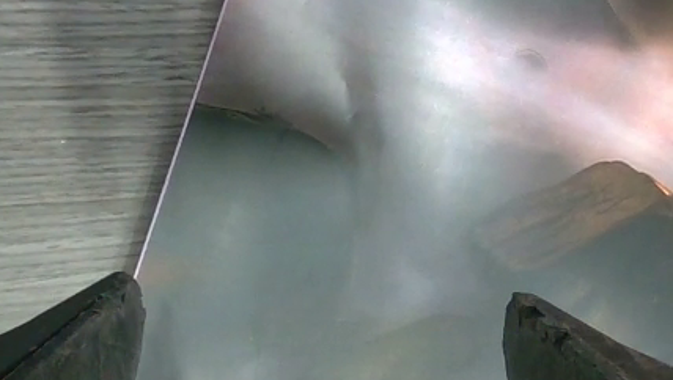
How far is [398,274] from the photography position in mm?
200

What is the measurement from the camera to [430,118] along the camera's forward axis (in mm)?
179

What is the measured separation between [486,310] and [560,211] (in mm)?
39

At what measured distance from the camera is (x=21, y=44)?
0.145m

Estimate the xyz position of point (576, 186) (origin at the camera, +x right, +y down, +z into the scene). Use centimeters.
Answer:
(7.1, -0.1, 20.1)

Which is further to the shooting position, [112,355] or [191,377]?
[191,377]

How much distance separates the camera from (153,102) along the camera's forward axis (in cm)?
15.8

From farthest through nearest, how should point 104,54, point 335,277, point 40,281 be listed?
1. point 335,277
2. point 40,281
3. point 104,54

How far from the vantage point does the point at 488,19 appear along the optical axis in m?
0.170

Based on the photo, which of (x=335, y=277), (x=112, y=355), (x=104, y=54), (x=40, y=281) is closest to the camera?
(x=112, y=355)

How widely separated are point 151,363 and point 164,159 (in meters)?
0.064

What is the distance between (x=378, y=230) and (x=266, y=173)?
3.8 cm

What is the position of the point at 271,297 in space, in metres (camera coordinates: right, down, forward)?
(-0.019, 0.031, 0.192)

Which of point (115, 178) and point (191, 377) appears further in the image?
point (191, 377)

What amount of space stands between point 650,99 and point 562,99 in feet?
0.093

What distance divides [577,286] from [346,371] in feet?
0.263

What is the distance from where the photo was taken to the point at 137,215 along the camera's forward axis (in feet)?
0.558

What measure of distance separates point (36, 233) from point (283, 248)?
0.063 meters

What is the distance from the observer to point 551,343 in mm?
115

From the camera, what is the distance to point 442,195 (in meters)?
0.191

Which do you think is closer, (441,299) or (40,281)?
(40,281)

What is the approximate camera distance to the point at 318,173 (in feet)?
0.584

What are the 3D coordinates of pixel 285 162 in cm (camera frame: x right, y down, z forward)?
(-1.3, -0.7, 17.4)
